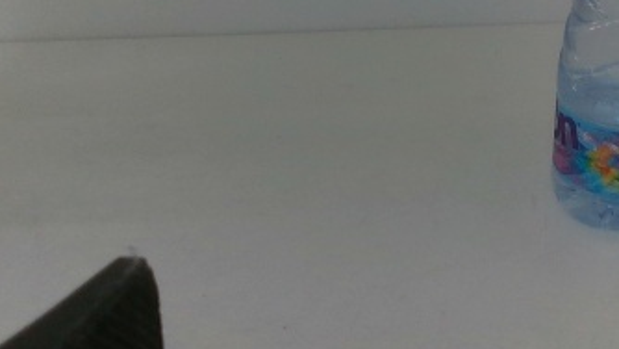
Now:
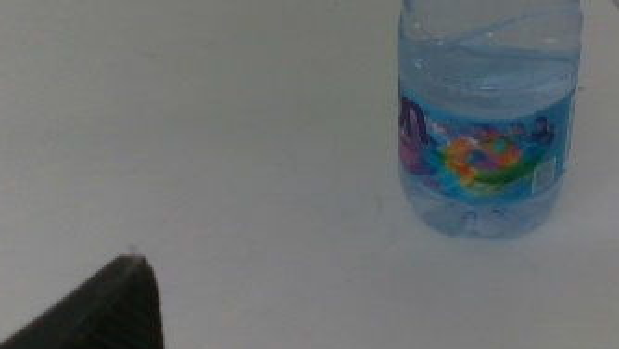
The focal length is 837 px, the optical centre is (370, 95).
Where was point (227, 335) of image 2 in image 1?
[420, 281]
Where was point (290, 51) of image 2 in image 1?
[457, 87]
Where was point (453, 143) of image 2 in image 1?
[598, 149]
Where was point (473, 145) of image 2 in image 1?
[614, 151]
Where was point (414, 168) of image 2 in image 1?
[565, 169]
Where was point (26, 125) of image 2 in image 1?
[257, 131]
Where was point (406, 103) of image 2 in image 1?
[562, 118]
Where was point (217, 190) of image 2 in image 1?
[406, 184]
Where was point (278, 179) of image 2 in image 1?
[453, 180]
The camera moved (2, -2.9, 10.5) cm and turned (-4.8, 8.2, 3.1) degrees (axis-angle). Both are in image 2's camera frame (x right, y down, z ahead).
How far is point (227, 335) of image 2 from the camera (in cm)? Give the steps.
Same point in image 1: (420, 281)
Lens distortion: small
Without the rotation = (420, 281) rotated by (4.8, -8.2, -3.1) degrees = (308, 209)
Parallax in y = 209 − 335 = -126 px
Pixels from centre = 209 − 95 = 114 px
Depth = (focal length × move down − pixels from centre × move ahead) ÷ parallax = (837 × (-2.9) − 114 × 10.5) ÷ (-126) = (-2427.3 − 1197) ÷ (-126) = -3624.3 ÷ (-126) = 28.8 cm
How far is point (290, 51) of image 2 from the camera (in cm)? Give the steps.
Same point in image 1: (457, 87)
Lens distortion: small
Without the rotation = (457, 87) rotated by (4.8, -8.2, -3.1) degrees = (335, 15)
Parallax in x = 335 − 290 = 45 px
Pixels from centre = 335 − 370 = -35 px
Depth = (focal length × move right − pixels from centre × move ahead) ÷ parallax = (837 × 2 − (-35) × 10.5) ÷ 45 = (1674 − (-367.5)) ÷ 45 = 2041.5 ÷ 45 = 45.4 cm
